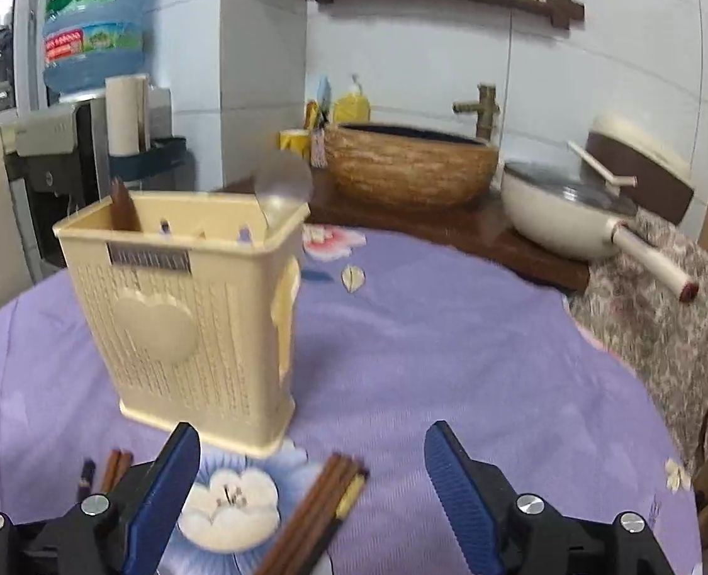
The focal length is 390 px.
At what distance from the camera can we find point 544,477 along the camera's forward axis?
0.226 m

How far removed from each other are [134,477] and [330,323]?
0.310 meters

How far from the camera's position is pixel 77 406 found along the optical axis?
0.244 meters

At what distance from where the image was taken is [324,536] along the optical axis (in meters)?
0.188

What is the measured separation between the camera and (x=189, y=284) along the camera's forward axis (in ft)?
0.574

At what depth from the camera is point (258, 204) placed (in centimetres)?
21.8

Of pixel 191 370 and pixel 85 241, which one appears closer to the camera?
pixel 85 241

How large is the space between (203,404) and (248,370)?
2.15 inches

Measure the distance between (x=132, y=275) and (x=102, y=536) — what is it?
152 mm

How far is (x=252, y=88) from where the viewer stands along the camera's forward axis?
0.855m

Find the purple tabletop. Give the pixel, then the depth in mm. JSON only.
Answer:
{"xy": [437, 358], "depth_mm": 339}

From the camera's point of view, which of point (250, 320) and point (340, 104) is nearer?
point (250, 320)

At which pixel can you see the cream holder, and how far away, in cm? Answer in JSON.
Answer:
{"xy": [192, 321], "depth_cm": 18.6}

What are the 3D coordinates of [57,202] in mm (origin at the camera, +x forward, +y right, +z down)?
(747, -731, -236)

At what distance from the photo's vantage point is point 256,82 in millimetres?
860

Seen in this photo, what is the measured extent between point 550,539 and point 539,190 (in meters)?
0.627

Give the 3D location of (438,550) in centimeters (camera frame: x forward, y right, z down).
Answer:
(18.3, 5.4, 14.9)

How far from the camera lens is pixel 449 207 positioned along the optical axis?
748mm

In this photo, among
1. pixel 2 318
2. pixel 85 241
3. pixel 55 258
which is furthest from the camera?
pixel 55 258
